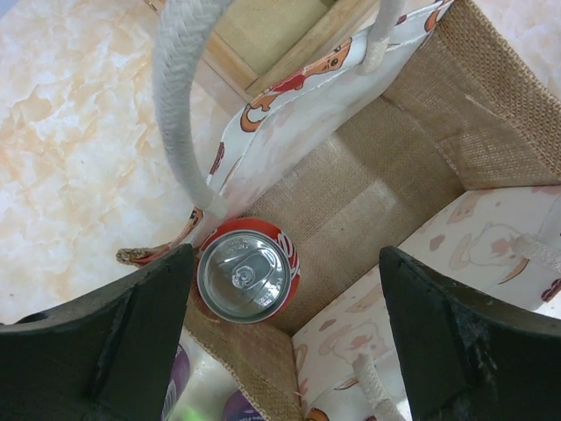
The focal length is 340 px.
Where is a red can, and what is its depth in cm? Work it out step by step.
Location: (248, 272)
Endpoints: (248, 217), (248, 323)
Apparent size = 323 - 217 = 106 px
Physical size ~ 6.0 cm
Distance from the camera = focal length * physical size / apparent size = 340 * 6.0 / 106 = 19.2 cm
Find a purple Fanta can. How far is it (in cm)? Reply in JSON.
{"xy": [240, 405], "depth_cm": 28.3}
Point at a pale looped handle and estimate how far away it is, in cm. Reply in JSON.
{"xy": [384, 408], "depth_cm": 16.3}
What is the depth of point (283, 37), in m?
0.304
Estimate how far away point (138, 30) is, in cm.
30.9
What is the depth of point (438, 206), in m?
0.305
